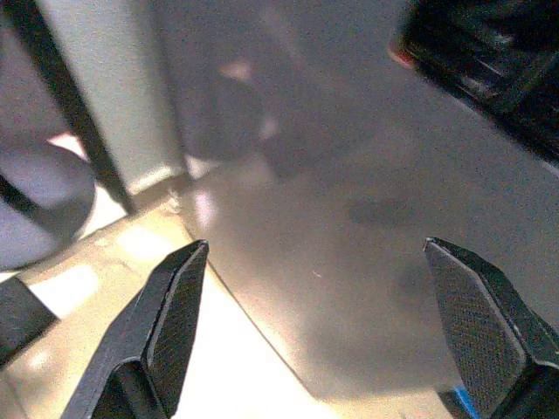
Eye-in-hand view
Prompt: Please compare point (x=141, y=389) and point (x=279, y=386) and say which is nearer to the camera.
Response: That's point (x=141, y=389).

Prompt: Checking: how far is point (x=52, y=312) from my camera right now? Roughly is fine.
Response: Approximately 73 cm.

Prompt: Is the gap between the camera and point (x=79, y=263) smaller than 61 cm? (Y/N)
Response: N

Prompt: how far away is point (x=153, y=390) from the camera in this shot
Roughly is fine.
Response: Its depth is about 7 cm.

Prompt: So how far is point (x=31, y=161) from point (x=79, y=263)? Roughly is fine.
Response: Straight line: 25 cm.

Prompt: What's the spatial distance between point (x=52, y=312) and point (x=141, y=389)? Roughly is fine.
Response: roughly 82 cm

